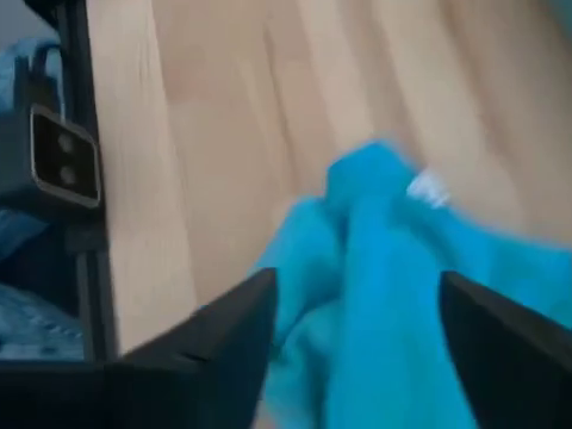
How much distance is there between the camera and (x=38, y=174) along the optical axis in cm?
18.9

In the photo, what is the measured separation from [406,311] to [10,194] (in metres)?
0.182

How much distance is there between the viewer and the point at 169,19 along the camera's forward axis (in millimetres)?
259

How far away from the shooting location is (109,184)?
23.5 centimetres

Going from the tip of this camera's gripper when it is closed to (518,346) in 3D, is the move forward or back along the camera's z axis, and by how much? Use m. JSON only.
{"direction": "back", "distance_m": 0.042}

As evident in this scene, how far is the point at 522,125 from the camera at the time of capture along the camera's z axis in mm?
205

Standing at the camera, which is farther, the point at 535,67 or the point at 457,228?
the point at 535,67

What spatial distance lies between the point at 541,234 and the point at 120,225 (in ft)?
0.755

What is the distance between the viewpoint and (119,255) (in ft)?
0.733

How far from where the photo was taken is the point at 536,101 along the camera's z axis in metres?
0.207

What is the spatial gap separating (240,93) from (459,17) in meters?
0.143

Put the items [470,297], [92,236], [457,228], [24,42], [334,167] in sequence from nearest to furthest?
[470,297]
[457,228]
[334,167]
[92,236]
[24,42]

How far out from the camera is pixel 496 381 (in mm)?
73

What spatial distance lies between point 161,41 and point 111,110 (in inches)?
2.17

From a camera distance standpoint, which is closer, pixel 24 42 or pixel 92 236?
pixel 92 236

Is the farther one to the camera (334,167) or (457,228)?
(334,167)

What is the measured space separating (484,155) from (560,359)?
6.75 inches

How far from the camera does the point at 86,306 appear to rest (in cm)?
21.7

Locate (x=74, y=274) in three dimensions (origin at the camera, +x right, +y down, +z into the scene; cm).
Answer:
(-11.8, 3.4, 22.8)

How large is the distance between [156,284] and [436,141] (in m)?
0.173

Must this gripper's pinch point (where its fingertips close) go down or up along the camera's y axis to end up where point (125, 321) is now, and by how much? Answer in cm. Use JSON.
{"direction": "down", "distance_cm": 3.8}

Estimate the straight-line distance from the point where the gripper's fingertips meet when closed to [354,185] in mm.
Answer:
93

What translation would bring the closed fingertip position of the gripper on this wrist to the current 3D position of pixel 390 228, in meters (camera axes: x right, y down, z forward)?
(0.026, -0.013, 0.064)

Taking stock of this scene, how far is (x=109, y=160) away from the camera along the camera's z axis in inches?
9.44

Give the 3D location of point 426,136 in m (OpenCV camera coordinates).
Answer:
(0.080, -0.044, 0.212)

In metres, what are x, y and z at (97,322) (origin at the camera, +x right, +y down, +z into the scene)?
(-0.099, 0.057, 0.214)

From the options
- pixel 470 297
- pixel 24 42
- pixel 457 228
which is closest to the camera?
pixel 470 297
